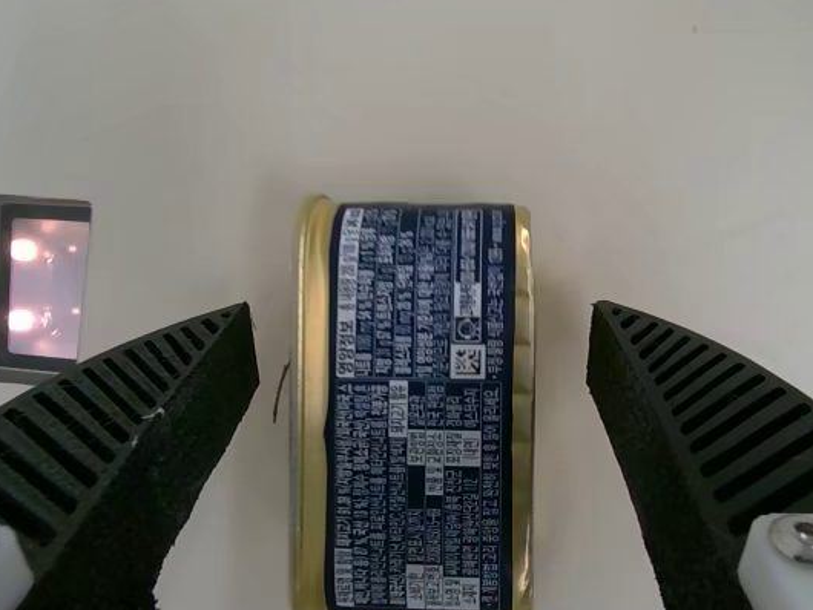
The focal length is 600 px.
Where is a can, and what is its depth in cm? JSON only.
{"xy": [428, 422], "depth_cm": 13.3}
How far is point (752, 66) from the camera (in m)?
0.186
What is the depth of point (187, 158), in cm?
20.0
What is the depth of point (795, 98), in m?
0.183
